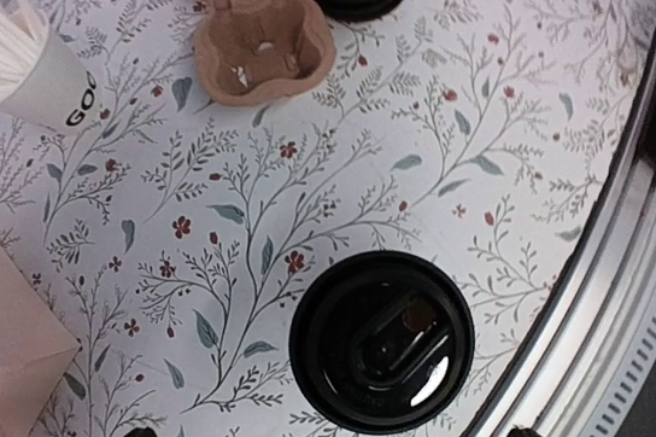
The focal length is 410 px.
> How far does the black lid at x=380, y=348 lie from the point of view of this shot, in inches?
7.0 inches
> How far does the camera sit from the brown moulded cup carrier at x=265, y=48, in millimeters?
324 millimeters
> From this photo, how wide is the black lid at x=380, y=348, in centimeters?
8.5 centimeters
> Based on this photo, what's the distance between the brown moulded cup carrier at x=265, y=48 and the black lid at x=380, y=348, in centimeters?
27.3 centimeters
